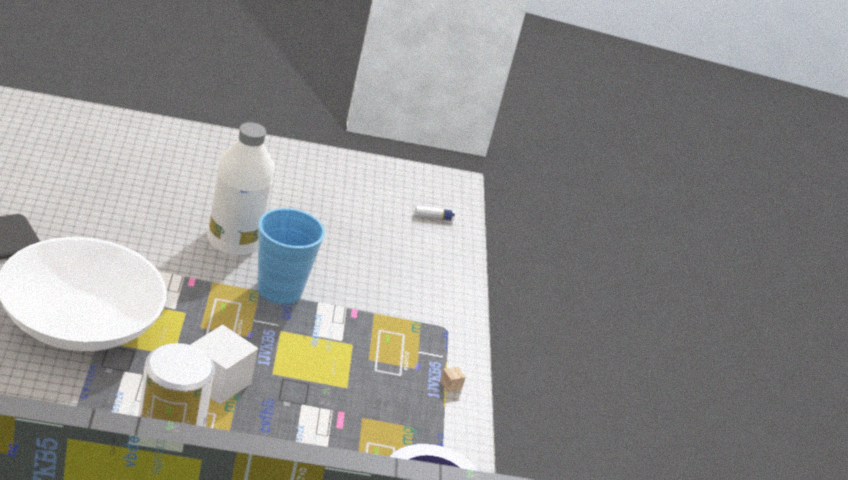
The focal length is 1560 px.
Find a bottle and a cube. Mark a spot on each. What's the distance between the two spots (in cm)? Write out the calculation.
Bottle: at (241, 192), depth ≈ 178.2 cm
Cube: at (452, 379), depth ≈ 170.2 cm
Gap across the image ≈ 31.7 cm
Depth gap = 178.2 − 170.2 = 8.0 cm
Total distance = √(gap across the image² + depth gap²) = √(31.7² + 8.0²) = 32.7 cm
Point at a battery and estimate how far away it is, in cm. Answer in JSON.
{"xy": [434, 213], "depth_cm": 197.0}
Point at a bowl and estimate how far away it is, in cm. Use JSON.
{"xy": [81, 293], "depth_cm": 171.1}
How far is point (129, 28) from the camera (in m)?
3.859
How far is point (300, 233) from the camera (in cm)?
178.6
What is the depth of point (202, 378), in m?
1.465
